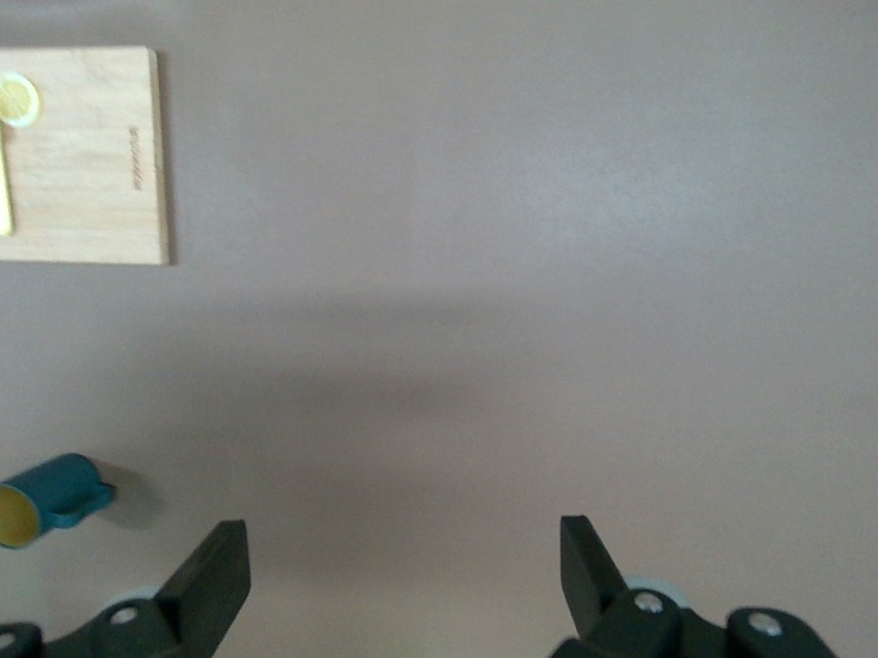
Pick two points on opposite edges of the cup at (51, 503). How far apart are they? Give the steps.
True size ≈ 8.2 cm
Edges: (35, 466), (62, 527)
Apparent size = √((62 − 35)² + (527 − 466)²) = 67 px
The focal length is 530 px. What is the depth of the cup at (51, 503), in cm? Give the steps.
Depth = focal length × true size / apparent size = 530 × 8.2 / 67 = 64.9 cm
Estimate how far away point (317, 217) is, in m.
0.599
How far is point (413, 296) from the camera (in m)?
0.598
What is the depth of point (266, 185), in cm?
60.1
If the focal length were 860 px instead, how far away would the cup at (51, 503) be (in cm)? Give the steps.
Depth = focal length × true size / apparent size = 860 × 8.2 / 67 = 105.3 cm
